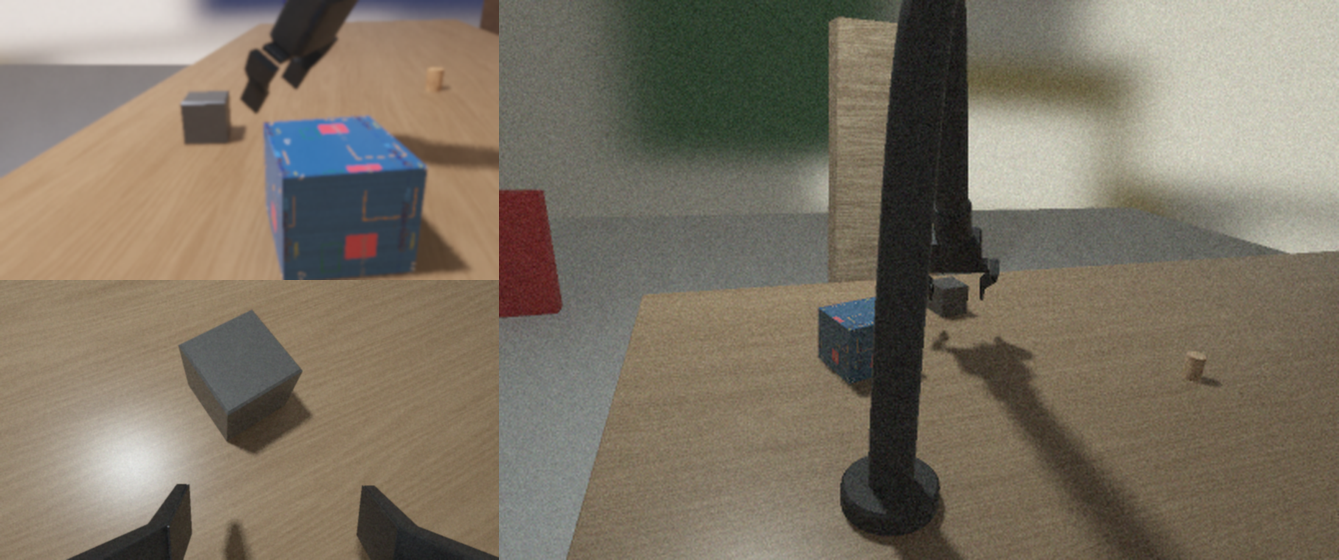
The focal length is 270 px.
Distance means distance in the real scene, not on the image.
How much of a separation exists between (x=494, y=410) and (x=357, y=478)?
0.133m

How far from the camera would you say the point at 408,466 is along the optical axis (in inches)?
7.71

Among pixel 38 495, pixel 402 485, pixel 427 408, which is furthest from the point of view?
pixel 427 408

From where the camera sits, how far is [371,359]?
22.6cm

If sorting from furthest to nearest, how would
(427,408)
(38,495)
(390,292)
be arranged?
(390,292)
(427,408)
(38,495)

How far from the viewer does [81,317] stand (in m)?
0.216

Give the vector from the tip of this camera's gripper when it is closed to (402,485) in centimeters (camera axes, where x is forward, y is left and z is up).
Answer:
(7.3, -9.6, -0.7)

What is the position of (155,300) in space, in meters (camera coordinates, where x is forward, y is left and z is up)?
(0.228, 0.079, 0.100)

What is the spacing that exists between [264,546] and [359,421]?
112 millimetres

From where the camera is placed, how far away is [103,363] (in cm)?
20.4

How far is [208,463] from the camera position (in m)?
0.184

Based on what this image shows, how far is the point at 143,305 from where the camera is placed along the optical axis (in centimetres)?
22.5

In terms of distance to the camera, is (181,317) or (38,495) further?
(181,317)

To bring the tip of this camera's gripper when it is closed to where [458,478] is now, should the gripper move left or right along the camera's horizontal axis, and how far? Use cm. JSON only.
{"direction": "right", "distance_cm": 13.8}

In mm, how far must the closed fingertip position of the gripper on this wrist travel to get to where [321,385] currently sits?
124

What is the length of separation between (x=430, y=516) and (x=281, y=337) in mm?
169

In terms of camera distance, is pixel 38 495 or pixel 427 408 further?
pixel 427 408

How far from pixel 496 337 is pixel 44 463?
37.6cm

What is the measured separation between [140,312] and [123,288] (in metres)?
0.029

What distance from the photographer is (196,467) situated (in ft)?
0.599

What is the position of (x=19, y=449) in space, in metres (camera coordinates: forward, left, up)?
(0.177, 0.148, -0.019)

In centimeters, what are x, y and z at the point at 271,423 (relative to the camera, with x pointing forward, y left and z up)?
(19.8, -1.6, -0.3)

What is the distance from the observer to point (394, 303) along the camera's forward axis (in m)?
0.251

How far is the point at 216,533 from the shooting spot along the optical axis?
169mm

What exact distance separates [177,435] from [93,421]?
2.26 inches

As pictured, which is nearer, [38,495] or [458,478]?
[38,495]
